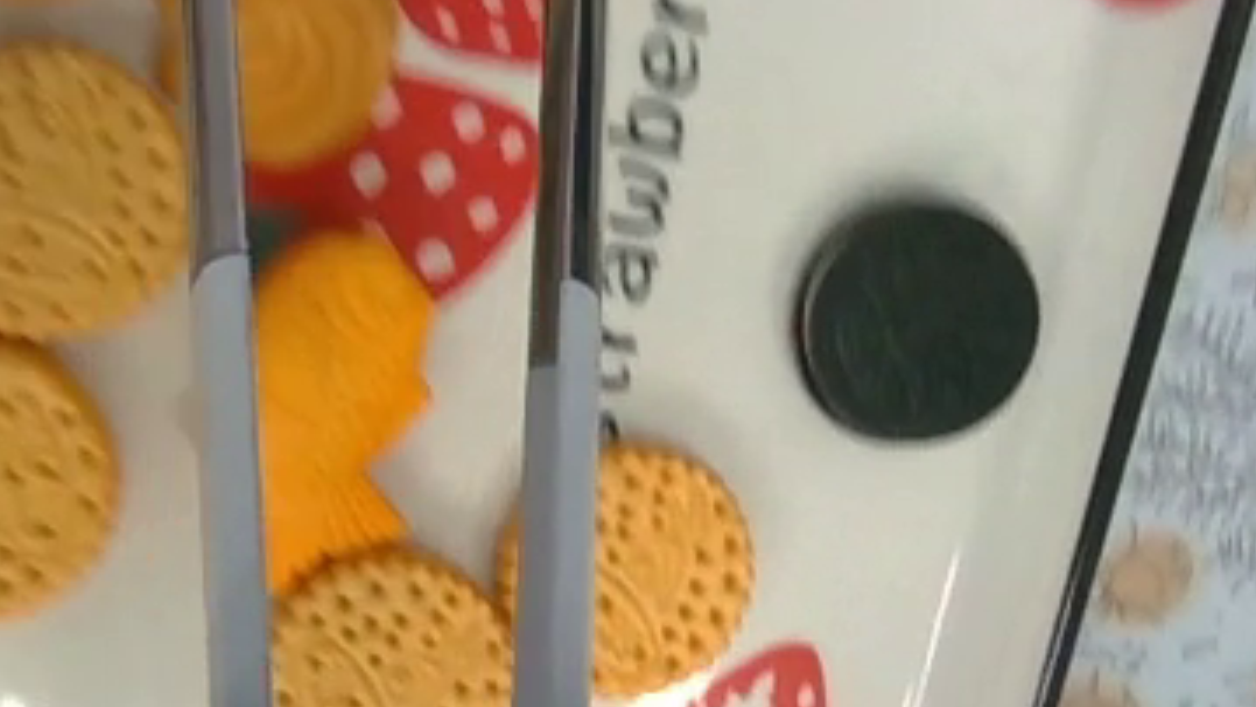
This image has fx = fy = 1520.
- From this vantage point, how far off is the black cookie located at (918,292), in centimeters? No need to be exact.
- 28cm
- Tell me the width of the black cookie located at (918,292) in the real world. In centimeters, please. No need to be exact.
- 5cm
